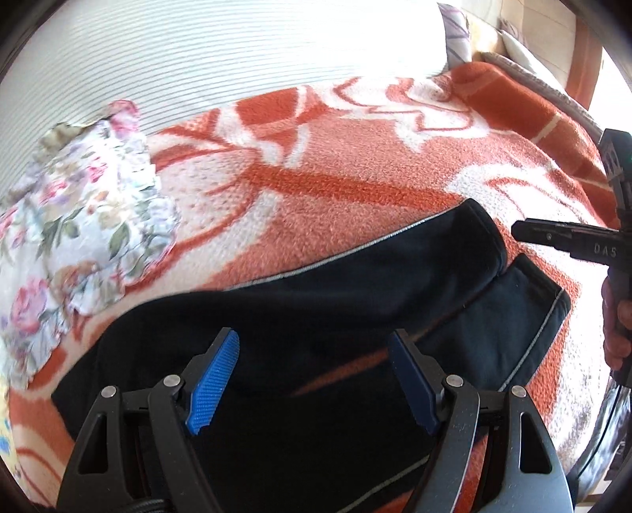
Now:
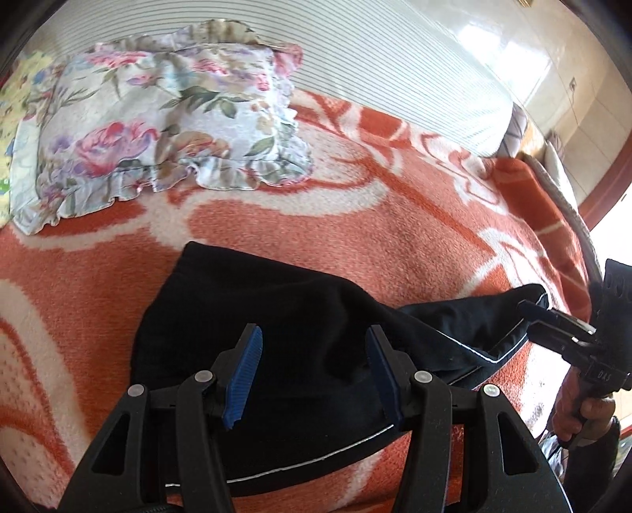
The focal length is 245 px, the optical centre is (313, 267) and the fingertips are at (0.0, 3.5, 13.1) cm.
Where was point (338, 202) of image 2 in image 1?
[210, 259]
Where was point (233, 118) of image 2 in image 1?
[78, 235]
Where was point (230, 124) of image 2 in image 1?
[79, 243]
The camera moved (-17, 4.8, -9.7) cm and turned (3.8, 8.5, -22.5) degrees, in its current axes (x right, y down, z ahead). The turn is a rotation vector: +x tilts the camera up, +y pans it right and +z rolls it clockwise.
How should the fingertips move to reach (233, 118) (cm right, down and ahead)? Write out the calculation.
Match in image 1: (78, 235)
Lens distortion: too large to triangulate
Depth ≈ 24.8 cm
Right of the camera ≈ -9.8 cm
Down from the camera ≈ -18.3 cm
From the fingertips = (right, down, depth) - fingertips = (-9.8, -18.3, 24.8) - (0.0, 3.5, 13.1) = (-9.8, -21.8, 11.7) cm
If I closed now, would that point be between the fingertips? no
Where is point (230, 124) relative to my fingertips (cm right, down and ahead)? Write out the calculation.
Match in image 1: (79, 243)
Lens distortion: too large to triangulate
Depth ≈ 24.8 cm
Right of the camera ≈ -10.1 cm
Down from the camera ≈ -17.4 cm
From the fingertips = (right, down, depth) - fingertips = (-10.1, -17.4, 24.8) - (0.0, 3.5, 13.1) = (-10.1, -20.9, 11.7) cm
If I closed now, would that point be between the fingertips? no
